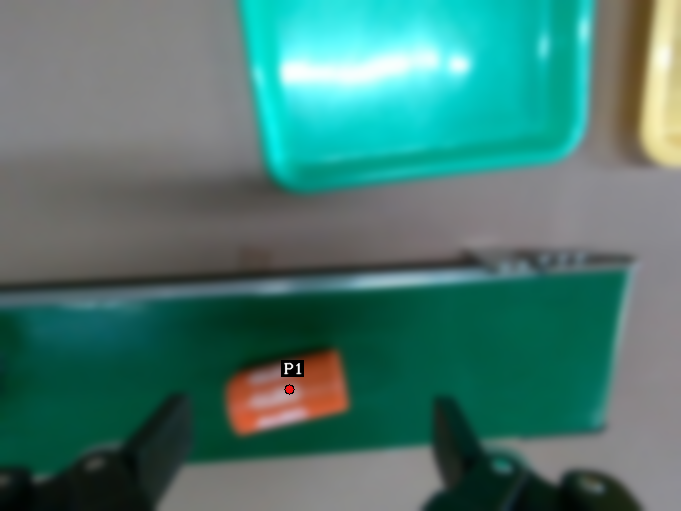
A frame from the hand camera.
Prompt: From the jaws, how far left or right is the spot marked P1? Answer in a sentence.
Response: The off-center distance of the spot marked P1 from the gripper centerline is 0.03 m to the left.

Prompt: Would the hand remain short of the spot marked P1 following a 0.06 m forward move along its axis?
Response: Yes

